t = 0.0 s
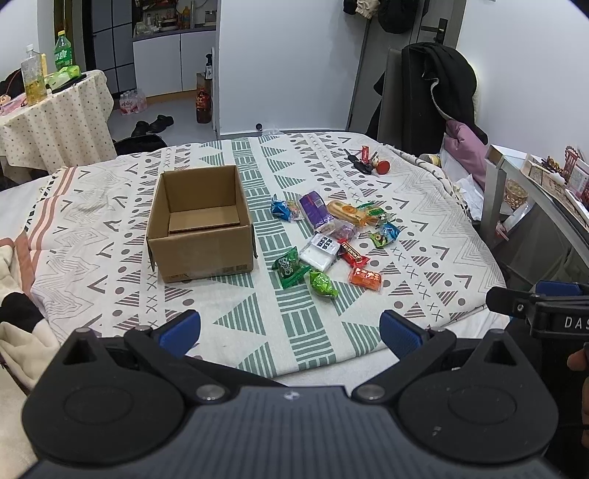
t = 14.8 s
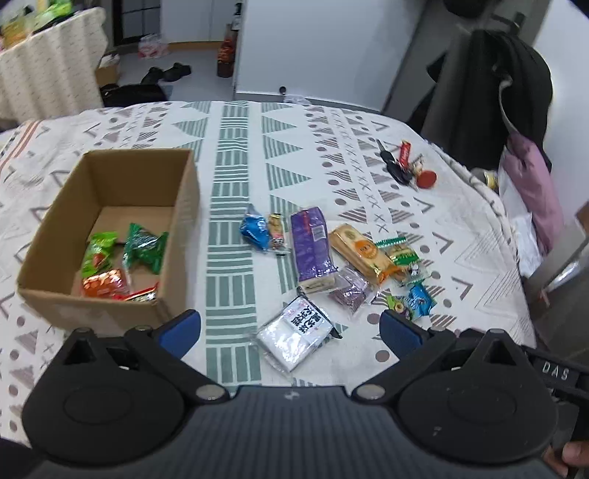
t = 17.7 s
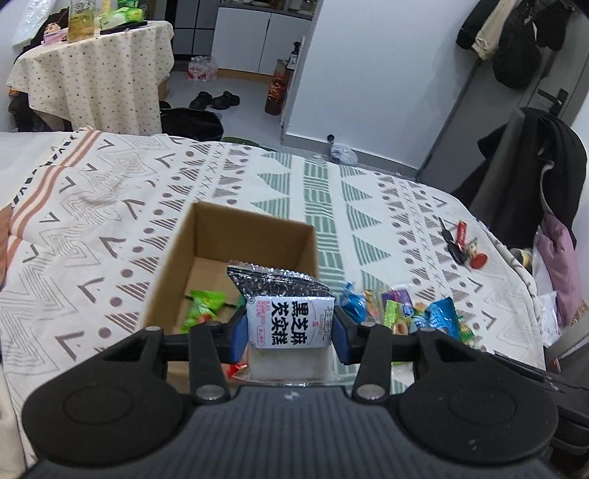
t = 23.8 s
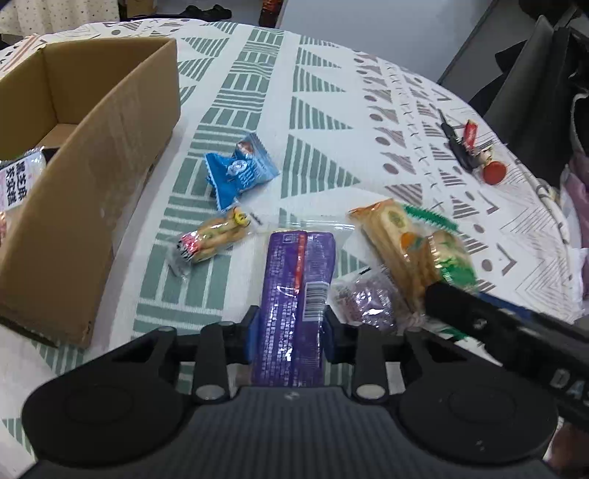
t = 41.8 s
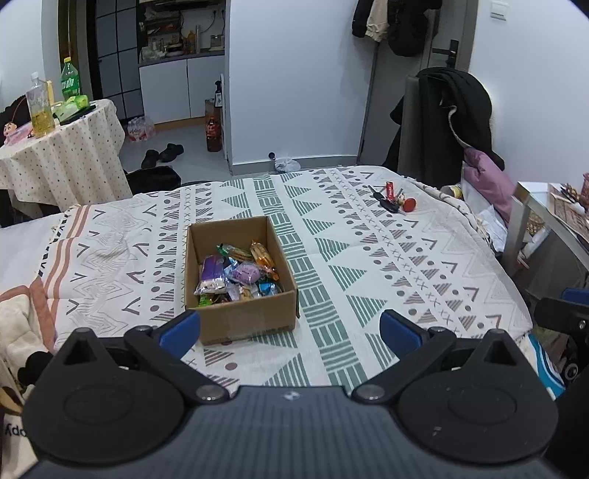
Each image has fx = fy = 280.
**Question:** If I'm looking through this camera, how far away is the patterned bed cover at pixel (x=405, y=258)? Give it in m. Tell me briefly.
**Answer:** 0.587 m, roughly.

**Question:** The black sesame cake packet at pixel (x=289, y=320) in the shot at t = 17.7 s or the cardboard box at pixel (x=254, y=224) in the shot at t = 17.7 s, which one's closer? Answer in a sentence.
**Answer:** The black sesame cake packet is the nearer one.

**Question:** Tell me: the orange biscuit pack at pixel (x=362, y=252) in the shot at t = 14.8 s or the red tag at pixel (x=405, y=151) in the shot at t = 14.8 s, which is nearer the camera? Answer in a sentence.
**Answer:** The orange biscuit pack is closer to the camera.

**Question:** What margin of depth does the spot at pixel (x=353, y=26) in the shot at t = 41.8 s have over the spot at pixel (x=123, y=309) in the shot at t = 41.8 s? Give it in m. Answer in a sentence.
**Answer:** The spot at pixel (x=353, y=26) in the shot at t = 41.8 s is farther by 0.780 m.

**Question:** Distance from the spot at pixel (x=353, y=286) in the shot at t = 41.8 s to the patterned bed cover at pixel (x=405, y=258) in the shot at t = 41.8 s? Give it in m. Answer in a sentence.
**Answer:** It comes to 0.165 m.

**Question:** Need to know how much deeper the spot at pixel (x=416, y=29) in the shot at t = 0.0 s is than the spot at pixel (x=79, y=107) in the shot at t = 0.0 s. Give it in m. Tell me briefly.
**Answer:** Estimated 0.323 m.

